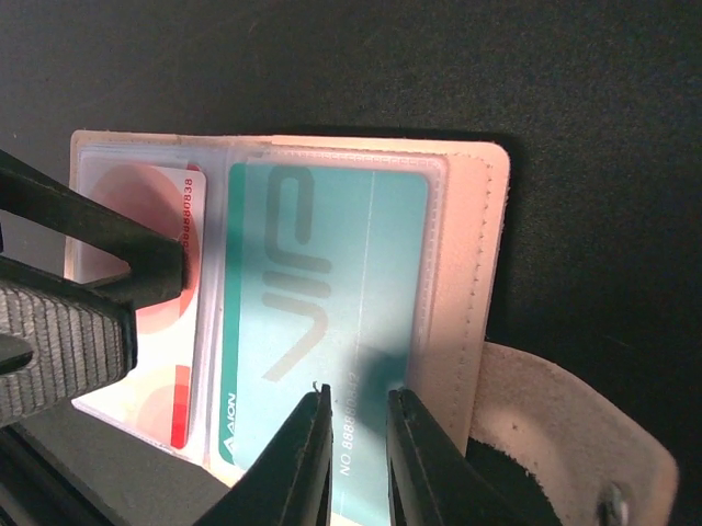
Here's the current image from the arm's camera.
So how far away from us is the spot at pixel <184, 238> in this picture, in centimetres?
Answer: 12.6 centimetres
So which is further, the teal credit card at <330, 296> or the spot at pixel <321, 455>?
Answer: the teal credit card at <330, 296>
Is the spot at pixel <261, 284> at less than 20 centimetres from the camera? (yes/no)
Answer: yes
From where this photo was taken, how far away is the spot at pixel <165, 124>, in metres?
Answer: 0.141 metres
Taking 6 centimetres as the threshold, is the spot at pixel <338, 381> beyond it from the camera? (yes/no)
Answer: yes
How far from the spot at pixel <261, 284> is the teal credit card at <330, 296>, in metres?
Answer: 0.021 metres
